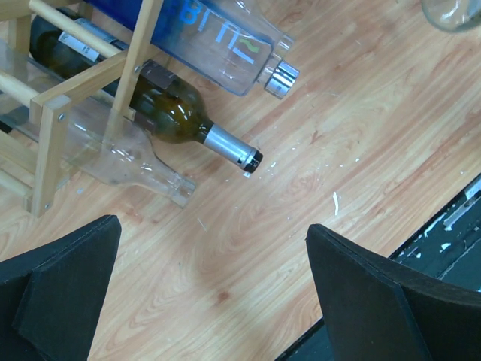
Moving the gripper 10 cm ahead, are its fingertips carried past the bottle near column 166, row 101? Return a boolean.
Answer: False
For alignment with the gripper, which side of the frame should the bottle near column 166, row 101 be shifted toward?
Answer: right
